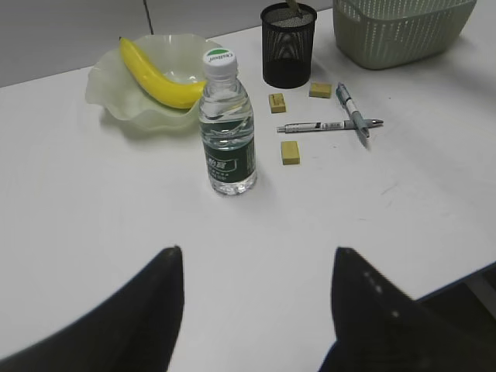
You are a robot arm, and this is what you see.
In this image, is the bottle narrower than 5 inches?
Yes.
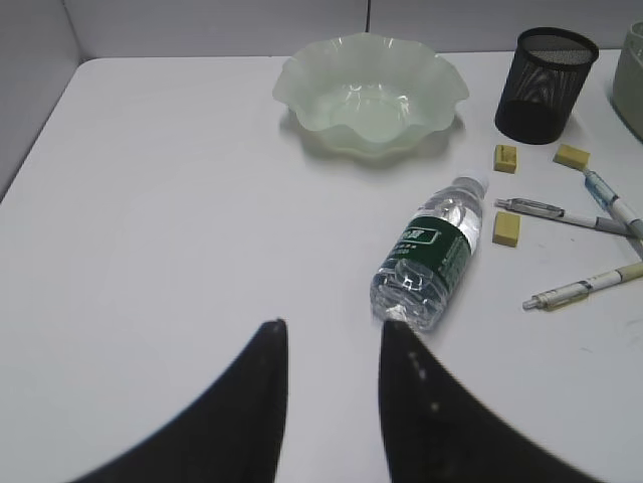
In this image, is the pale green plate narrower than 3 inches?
No.
